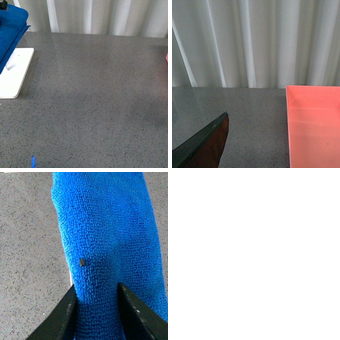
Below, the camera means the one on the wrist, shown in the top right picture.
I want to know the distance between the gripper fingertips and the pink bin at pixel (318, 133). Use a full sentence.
The pink bin at pixel (318, 133) lies roughly 41.1 cm from the fingertips.
